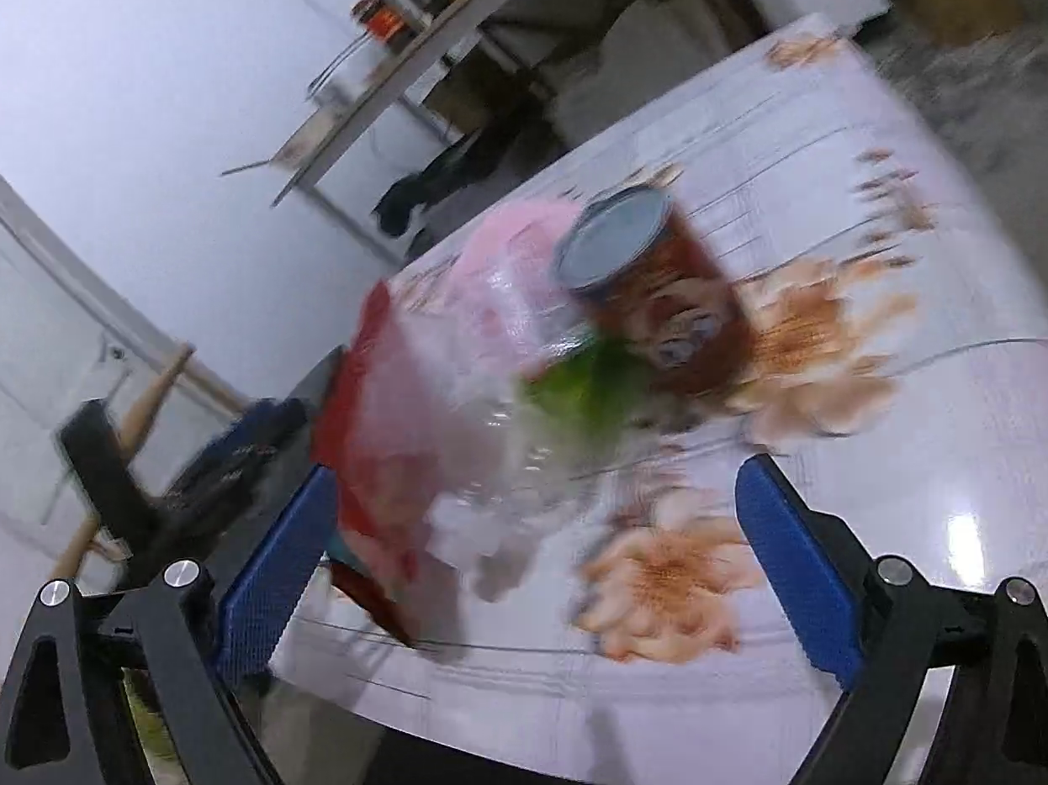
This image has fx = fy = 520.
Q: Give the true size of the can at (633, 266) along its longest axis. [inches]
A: 4.3 in
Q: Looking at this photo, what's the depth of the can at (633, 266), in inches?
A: 8.0 in
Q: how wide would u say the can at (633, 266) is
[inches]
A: 2.2 in
